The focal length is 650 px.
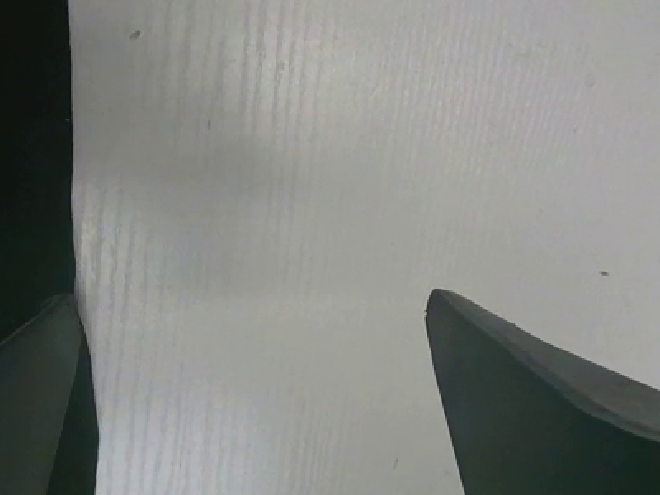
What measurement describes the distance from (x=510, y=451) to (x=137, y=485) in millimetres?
186

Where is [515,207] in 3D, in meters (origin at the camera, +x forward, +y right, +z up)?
(0.257, 0.071, 0.016)

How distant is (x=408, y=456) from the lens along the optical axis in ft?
0.94

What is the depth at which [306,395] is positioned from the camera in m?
0.26

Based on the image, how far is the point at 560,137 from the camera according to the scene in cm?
25.2

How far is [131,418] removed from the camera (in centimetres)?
23.6

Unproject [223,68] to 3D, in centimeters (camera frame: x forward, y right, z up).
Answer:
(20.1, -3.4, 5.7)

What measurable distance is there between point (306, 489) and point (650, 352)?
0.17 meters

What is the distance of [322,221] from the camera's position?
232 millimetres

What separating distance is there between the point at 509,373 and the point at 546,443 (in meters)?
0.01

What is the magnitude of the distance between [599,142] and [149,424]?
0.20 metres

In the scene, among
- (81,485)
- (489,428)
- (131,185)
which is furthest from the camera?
(81,485)

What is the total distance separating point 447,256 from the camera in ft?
0.84

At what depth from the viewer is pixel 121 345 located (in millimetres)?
224

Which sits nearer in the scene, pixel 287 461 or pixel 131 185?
pixel 131 185

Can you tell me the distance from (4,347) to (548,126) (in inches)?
8.18

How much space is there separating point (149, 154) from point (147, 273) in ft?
0.14

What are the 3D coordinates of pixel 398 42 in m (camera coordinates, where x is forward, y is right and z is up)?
(0.217, 0.022, 0.069)

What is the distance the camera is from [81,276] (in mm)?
210

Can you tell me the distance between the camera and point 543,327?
0.28 metres

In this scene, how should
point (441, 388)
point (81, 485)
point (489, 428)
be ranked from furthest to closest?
point (81, 485), point (441, 388), point (489, 428)

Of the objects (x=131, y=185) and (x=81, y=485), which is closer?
(x=131, y=185)

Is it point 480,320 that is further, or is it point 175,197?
point 175,197
